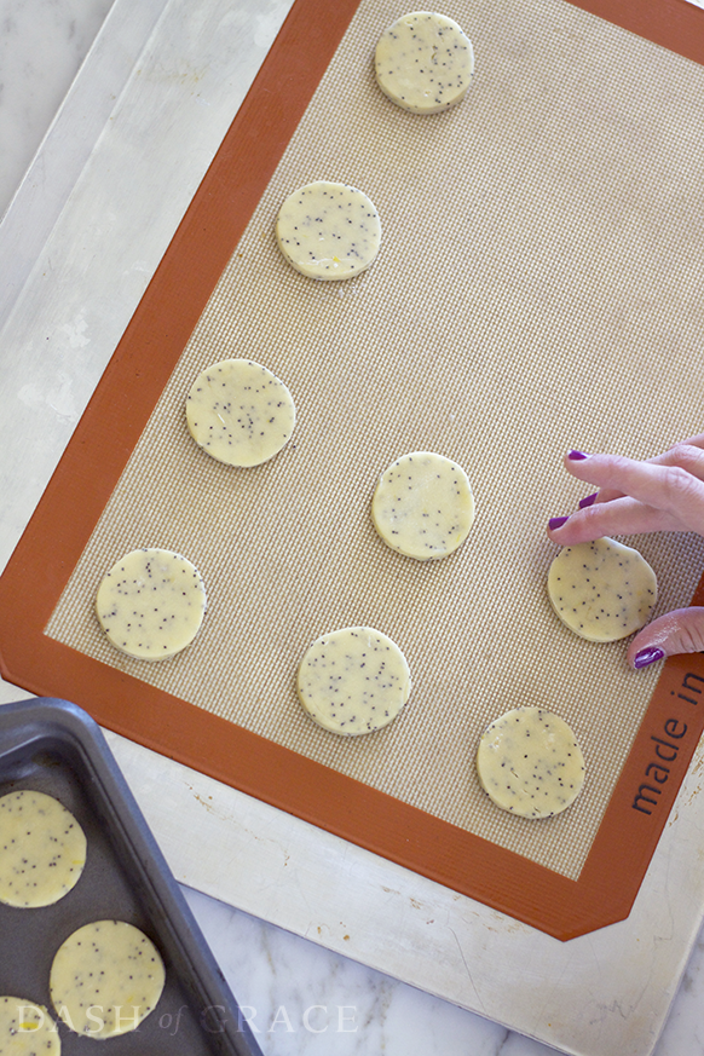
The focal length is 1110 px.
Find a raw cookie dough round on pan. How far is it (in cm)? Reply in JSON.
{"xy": [353, 681], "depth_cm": 55.2}
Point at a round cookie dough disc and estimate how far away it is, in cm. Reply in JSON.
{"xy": [105, 979], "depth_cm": 51.6}
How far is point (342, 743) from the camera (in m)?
0.558
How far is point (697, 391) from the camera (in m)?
0.594
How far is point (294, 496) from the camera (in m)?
0.569
